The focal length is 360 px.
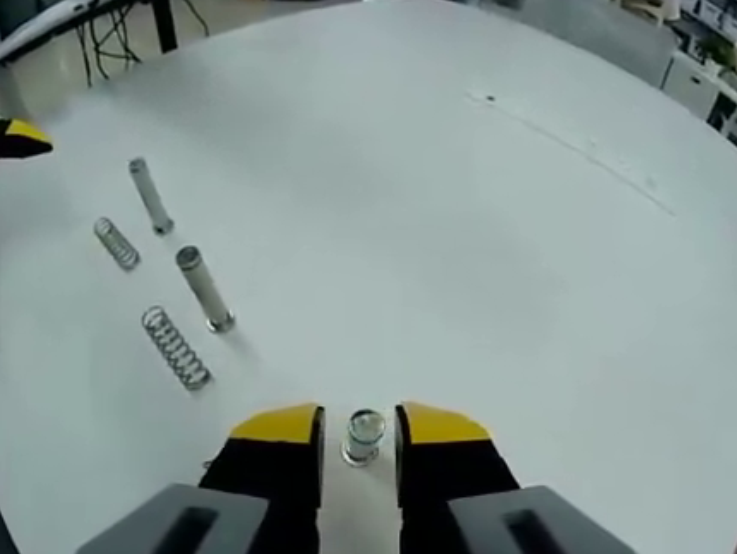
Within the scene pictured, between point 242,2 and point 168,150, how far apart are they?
4.98 metres

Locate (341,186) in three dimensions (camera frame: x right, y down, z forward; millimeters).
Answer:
(-19, -68, 265)

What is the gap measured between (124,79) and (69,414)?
514 millimetres

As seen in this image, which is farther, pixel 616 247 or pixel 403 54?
pixel 403 54

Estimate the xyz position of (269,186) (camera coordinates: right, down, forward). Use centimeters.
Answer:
(-7.4, -6.8, 26.2)

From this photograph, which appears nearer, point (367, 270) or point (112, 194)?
point (367, 270)

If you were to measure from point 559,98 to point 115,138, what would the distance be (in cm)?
57.5

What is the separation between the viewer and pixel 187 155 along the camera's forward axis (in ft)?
0.93

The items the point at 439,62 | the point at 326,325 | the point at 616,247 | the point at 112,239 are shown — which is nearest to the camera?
the point at 326,325

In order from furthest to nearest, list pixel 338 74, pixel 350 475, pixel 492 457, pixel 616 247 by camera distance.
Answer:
pixel 338 74, pixel 616 247, pixel 350 475, pixel 492 457

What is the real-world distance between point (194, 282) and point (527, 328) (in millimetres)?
181

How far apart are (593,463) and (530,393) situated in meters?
0.06

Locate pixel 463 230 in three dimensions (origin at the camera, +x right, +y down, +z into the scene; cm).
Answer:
(6.6, -3.1, 24.4)

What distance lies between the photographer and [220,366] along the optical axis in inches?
6.84

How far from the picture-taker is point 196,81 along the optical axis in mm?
386

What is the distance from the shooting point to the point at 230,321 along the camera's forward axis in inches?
7.45

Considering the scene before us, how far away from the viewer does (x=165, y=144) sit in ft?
0.96

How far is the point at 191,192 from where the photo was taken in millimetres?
253

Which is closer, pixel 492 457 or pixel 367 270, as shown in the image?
pixel 492 457

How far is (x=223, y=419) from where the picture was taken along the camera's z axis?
0.16 meters

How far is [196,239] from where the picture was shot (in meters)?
0.23

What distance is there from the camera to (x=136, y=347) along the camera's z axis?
0.569ft

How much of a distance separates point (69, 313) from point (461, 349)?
0.806ft
